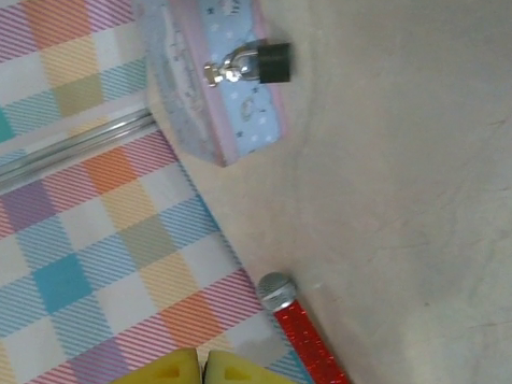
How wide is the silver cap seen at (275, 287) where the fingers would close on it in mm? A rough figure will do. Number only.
49

